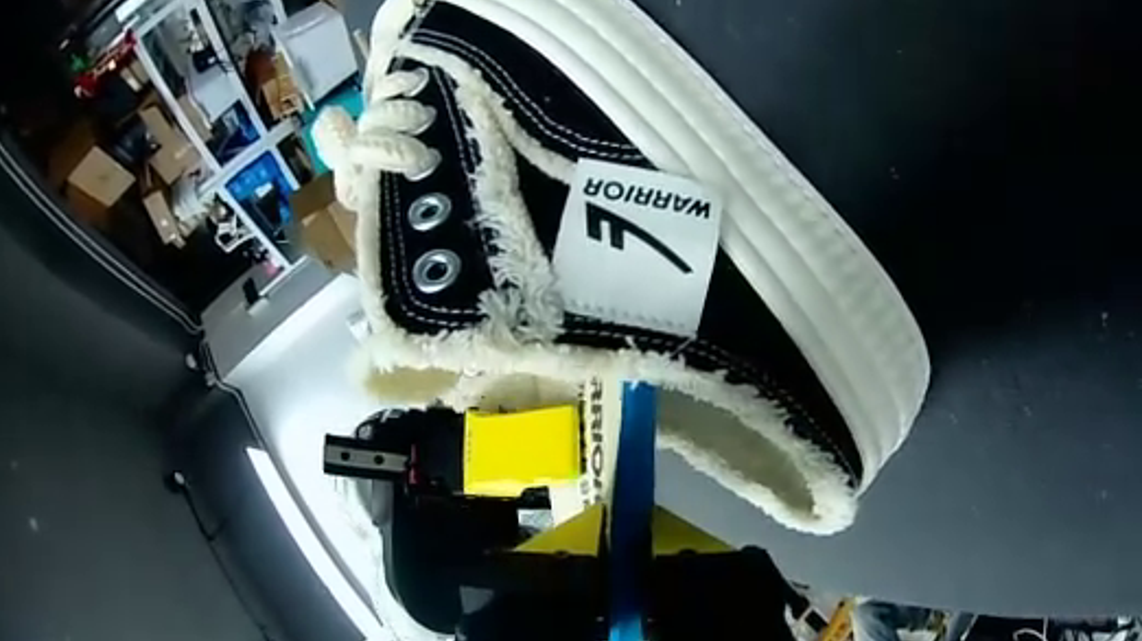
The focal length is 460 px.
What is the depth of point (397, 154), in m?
0.106
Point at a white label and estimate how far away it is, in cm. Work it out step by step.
Position in the image: (637, 239)
Edge pixels: (560, 232), (712, 262)
Span in pixels = √((712 - 560)² + (262 - 232)²) = 155 px
Real span ≈ 3.2 cm
Depth = focal length × real span / span in pixels = 460 × 3.2 / 155 = 9.5 cm
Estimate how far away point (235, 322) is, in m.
2.756
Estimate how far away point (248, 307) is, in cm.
276.3
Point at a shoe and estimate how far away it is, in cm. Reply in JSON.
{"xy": [515, 82], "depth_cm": 10.8}
